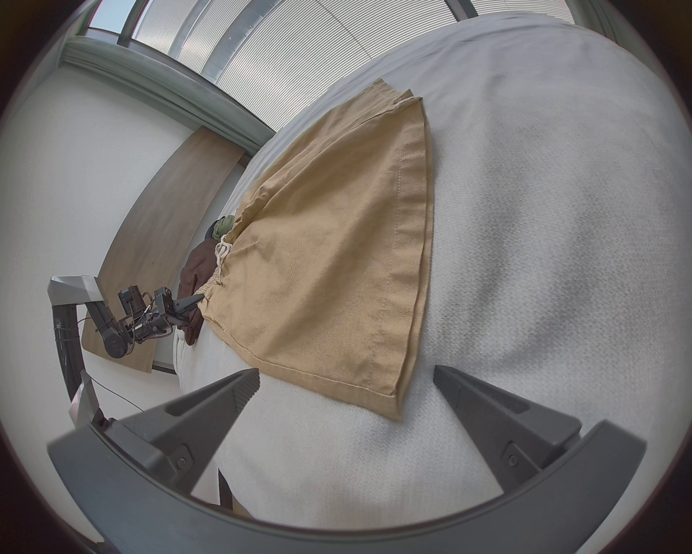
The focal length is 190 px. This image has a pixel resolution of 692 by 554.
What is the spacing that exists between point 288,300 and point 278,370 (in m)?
0.07

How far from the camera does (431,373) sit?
0.256 ft

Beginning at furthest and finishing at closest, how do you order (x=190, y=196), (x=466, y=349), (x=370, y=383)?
(x=190, y=196)
(x=370, y=383)
(x=466, y=349)

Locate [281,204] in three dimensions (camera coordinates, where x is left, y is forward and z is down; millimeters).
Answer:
(90, 247, -103)

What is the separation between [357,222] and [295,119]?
3.396 ft

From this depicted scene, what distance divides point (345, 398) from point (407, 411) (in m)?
0.04

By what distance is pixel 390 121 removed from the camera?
135mm

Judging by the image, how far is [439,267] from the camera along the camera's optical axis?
9.4cm

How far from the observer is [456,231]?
9.4 centimetres

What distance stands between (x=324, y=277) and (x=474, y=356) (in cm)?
11.0

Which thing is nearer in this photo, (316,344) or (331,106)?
(316,344)

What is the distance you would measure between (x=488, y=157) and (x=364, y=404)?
0.561 feet

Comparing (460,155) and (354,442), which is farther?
(460,155)

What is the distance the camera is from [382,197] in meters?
0.13

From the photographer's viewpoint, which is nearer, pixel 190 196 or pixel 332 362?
pixel 332 362

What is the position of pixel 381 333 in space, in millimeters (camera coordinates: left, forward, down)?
(-21, 103, 32)

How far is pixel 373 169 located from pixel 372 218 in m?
0.06

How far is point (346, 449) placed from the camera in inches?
3.36

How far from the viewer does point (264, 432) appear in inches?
5.20

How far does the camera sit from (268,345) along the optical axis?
17.2 cm

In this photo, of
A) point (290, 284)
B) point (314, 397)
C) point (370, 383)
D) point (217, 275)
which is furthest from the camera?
point (217, 275)

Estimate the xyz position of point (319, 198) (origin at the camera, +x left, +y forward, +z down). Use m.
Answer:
(0.029, 0.203, -0.090)

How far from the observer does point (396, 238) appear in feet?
0.39
